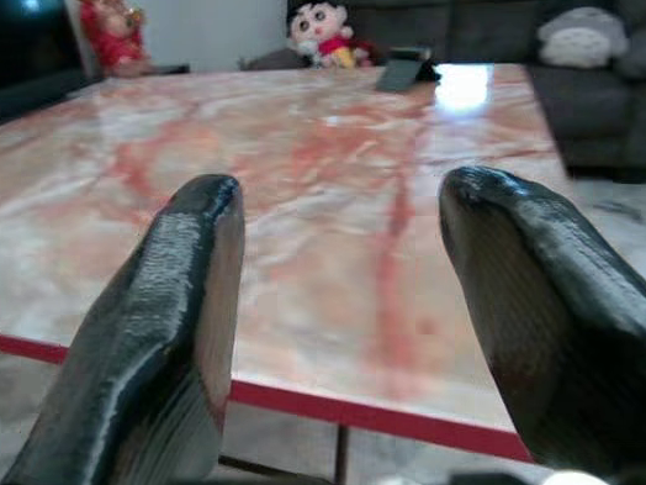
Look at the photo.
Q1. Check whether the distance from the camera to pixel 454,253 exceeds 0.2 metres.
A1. no

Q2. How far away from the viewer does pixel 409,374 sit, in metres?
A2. around 0.27 metres

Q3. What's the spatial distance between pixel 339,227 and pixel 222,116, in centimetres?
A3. around 43 centimetres

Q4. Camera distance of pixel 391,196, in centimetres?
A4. around 46 centimetres

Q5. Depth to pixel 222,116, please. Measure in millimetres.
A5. around 761 millimetres

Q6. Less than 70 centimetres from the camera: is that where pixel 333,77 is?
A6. no

